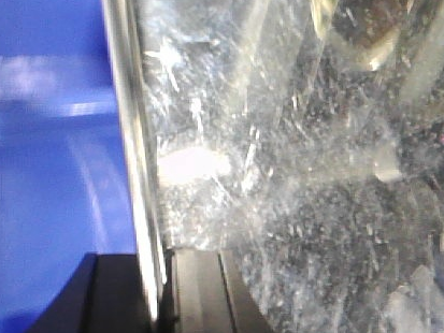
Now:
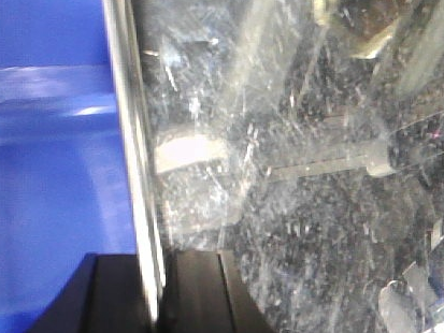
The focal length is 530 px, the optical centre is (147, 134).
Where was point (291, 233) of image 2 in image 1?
[294, 234]
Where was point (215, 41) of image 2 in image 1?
[217, 41]
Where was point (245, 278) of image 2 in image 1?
[247, 279]
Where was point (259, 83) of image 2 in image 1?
[261, 83]
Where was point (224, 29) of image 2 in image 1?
[225, 30]
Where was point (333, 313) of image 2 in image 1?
[337, 314]
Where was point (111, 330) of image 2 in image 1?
on the gripper
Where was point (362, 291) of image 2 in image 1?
[366, 292]
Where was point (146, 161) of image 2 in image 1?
[147, 162]
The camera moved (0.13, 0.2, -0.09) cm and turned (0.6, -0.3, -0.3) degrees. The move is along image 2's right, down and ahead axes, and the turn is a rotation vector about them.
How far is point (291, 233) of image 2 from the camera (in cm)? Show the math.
Match in image 1: (294, 234)
Lens distortion: small
With the camera's turn undone = (294, 234) rotated by (-0.6, 0.3, 0.3) degrees = (297, 241)
Disparity in y = 241 − 233 = 8 px, too small to triangulate
Estimated depth ≈ 16.6 cm
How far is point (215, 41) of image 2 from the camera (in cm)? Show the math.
Match in image 1: (217, 41)
Lens distortion: small
With the camera's turn undone = (217, 41) rotated by (-0.6, 0.3, 0.3) degrees = (220, 47)
Disparity in y = 47 − 41 = 6 px, too small to triangulate
Estimated depth ≈ 17.6 cm
